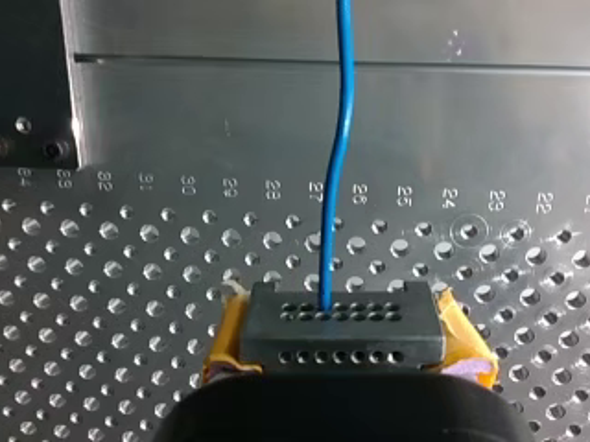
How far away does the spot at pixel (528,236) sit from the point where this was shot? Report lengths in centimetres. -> around 24.1 cm
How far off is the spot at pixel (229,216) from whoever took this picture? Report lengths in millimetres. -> around 263 mm
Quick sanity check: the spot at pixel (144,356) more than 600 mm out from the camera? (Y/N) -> N
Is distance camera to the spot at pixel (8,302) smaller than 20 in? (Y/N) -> Y
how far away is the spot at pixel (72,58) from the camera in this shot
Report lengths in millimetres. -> around 253 mm
